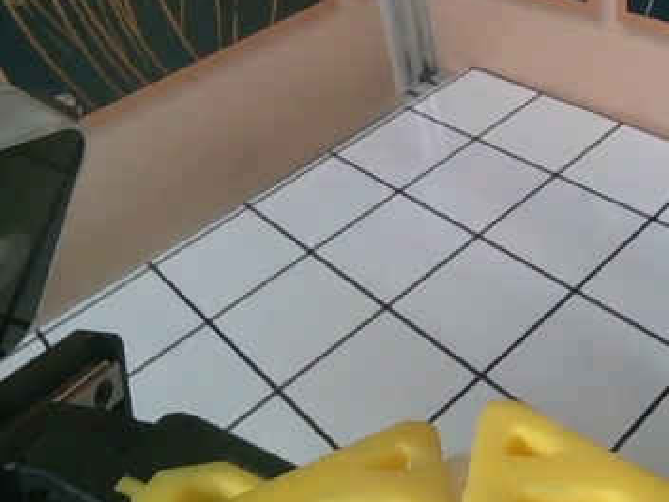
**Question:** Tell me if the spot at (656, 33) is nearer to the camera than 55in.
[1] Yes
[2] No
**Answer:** [1]

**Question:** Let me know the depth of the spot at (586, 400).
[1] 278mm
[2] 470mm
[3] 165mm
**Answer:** [2]

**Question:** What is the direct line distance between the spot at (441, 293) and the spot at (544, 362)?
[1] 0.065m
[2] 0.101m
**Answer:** [2]

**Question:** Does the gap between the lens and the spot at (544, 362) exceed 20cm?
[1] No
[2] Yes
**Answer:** [2]

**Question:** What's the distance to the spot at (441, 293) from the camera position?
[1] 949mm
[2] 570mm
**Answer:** [2]

